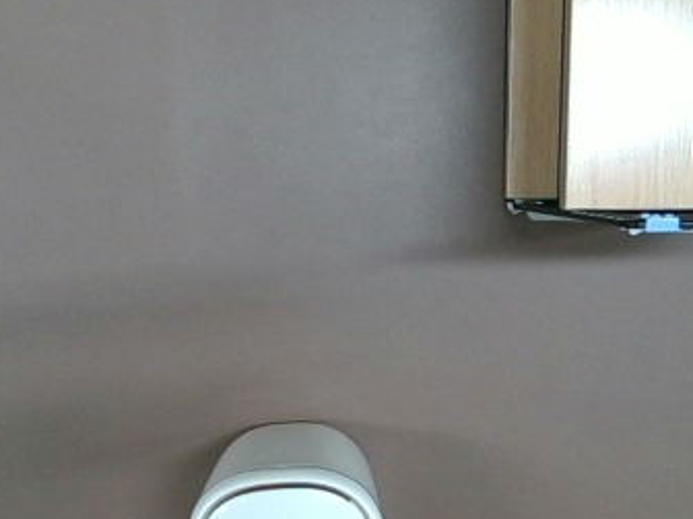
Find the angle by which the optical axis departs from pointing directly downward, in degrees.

6°

